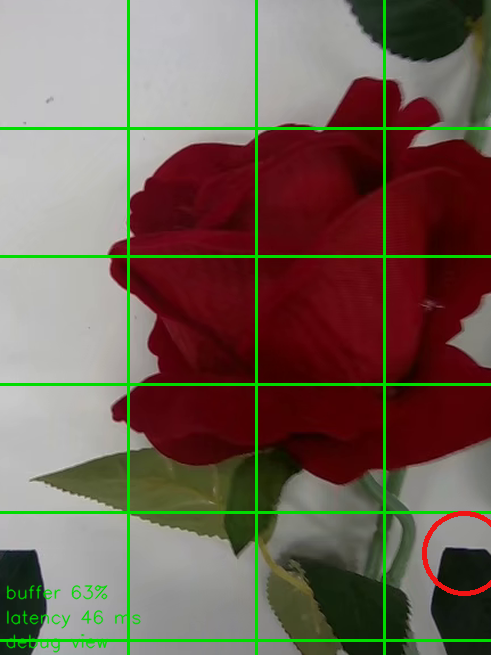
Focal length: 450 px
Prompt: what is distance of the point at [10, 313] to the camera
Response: approx. 0.136 m

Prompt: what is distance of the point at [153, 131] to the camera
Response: approx. 0.126 m

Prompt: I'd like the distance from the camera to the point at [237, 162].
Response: approx. 0.121 m

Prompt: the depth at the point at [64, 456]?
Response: approx. 0.147 m

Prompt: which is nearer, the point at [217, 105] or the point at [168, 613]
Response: the point at [217, 105]

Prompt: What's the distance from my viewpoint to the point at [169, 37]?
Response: approx. 0.121 m

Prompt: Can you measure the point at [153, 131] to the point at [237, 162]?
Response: approx. 0.026 m

